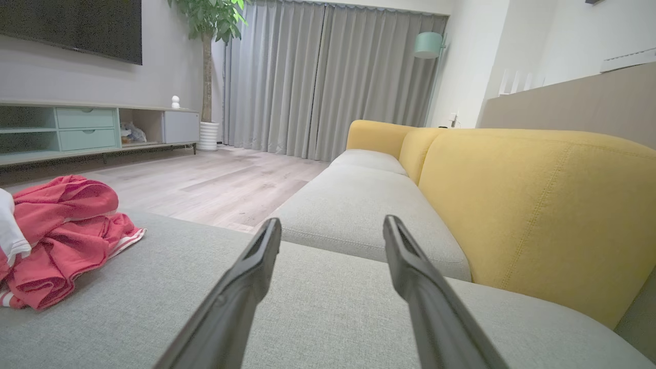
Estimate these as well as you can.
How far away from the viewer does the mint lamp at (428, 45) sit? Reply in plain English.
I'd say 9.1 ft.
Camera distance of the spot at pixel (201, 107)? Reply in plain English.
The camera is 10.9 ft from the spot at pixel (201, 107).
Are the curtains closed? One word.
Yes
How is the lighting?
Bright and fairly even
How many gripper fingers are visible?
There are two gripper fingers visible.
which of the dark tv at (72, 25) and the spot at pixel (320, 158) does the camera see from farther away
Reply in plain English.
I'd go with the spot at pixel (320, 158).
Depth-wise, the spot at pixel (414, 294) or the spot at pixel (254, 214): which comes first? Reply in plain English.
That's the spot at pixel (414, 294).
